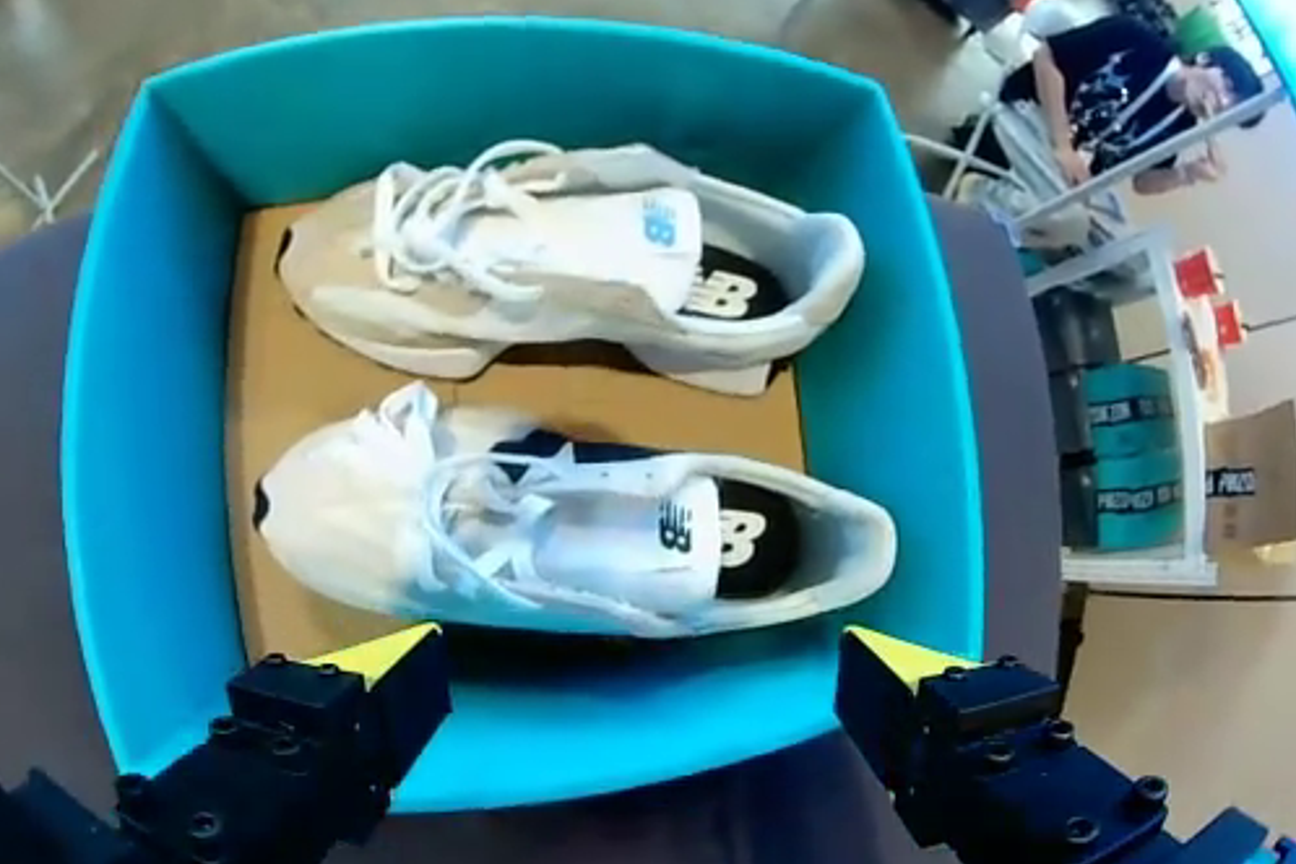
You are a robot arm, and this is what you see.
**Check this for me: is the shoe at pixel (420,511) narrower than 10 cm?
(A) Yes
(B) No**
(A)

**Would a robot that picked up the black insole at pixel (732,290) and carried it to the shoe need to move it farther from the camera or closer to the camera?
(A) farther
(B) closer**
(B)

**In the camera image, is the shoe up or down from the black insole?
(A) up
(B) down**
(B)

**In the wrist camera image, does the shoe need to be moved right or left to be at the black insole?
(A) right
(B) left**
(A)

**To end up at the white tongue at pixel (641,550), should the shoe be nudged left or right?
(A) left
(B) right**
(B)

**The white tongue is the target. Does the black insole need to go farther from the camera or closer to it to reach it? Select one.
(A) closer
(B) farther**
(A)

